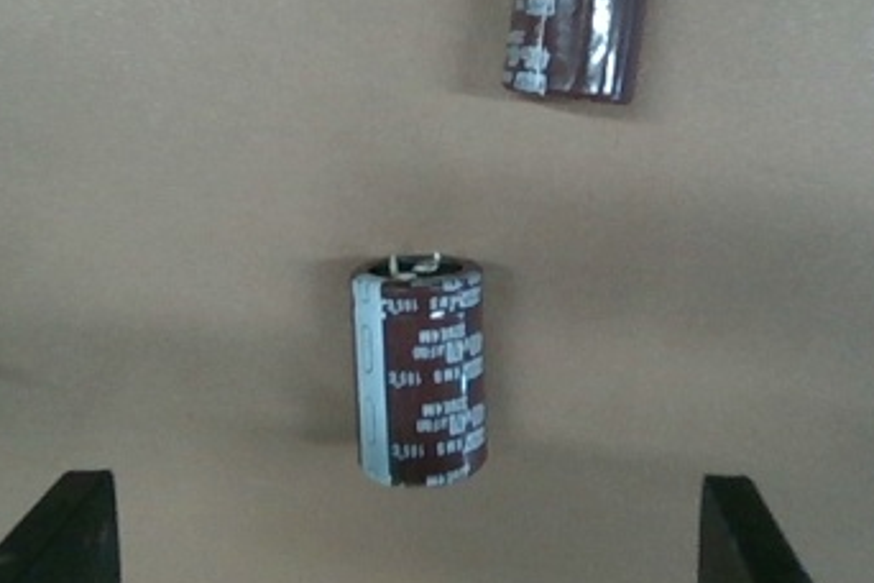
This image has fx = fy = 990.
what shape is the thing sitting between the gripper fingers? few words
An upright-looking cylinder
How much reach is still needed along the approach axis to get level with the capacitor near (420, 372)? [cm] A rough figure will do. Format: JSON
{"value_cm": 5}
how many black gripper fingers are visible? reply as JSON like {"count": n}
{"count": 2}
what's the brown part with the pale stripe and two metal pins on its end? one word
Capacitor
